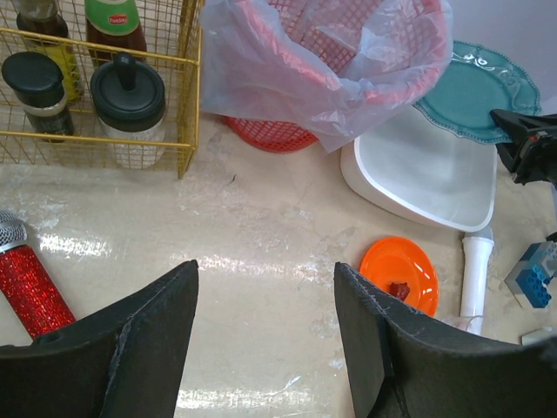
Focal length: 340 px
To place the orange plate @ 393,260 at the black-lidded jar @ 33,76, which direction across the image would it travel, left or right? Left
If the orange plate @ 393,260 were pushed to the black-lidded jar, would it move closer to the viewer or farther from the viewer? Closer
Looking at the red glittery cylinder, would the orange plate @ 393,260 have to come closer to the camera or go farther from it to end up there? Closer
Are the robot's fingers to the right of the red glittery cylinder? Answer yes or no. Yes
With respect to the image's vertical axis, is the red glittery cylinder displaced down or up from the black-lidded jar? Down
